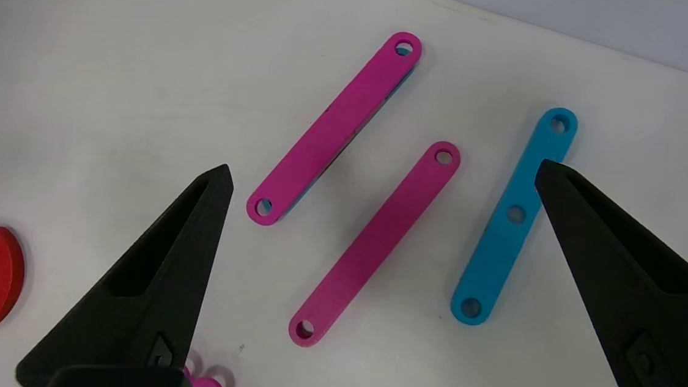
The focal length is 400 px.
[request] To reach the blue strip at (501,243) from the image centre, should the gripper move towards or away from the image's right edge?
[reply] towards
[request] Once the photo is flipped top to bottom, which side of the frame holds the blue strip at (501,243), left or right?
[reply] right
